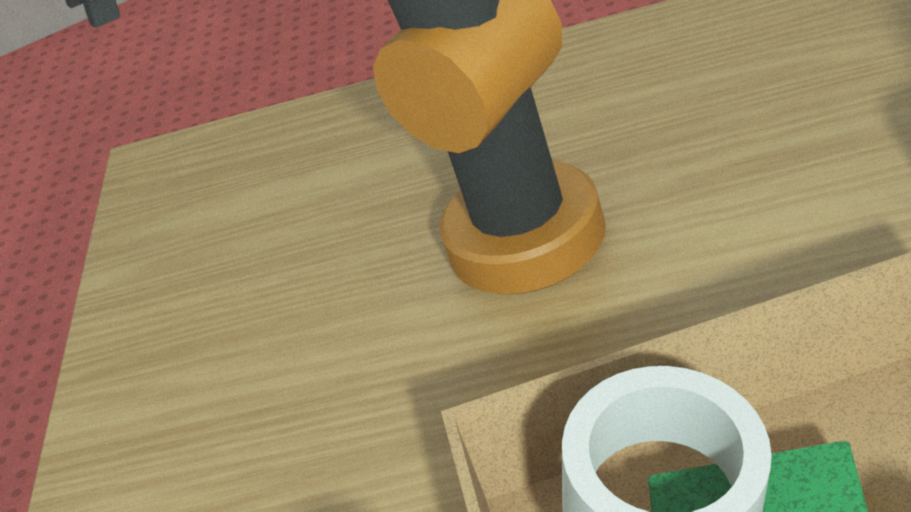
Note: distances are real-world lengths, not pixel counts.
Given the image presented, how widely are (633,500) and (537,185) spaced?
0.24 metres

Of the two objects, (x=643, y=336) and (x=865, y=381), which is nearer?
(x=865, y=381)

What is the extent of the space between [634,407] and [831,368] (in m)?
0.16

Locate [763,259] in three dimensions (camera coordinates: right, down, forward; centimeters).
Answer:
(20.1, 0.2, 100.8)

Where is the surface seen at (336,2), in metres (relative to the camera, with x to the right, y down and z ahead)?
(-0.250, -0.532, 3.231)

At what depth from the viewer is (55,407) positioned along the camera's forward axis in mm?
1091

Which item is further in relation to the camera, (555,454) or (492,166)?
(492,166)

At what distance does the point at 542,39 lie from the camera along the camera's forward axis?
0.98m

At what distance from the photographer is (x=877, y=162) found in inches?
41.42

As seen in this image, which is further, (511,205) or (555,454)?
(511,205)

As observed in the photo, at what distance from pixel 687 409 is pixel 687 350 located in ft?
0.25

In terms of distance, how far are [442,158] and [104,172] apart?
6.156 ft

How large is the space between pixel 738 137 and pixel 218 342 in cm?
40.2

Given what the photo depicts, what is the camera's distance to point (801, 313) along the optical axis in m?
0.86

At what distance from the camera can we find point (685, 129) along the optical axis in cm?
114.3

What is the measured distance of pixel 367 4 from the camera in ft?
10.45

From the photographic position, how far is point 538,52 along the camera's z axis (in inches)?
38.52

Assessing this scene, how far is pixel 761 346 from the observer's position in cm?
87.4

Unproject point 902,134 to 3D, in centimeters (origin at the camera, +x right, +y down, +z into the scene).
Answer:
(31.0, -8.4, 106.8)

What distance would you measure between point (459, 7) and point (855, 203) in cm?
30.1

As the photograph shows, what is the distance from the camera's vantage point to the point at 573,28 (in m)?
1.30
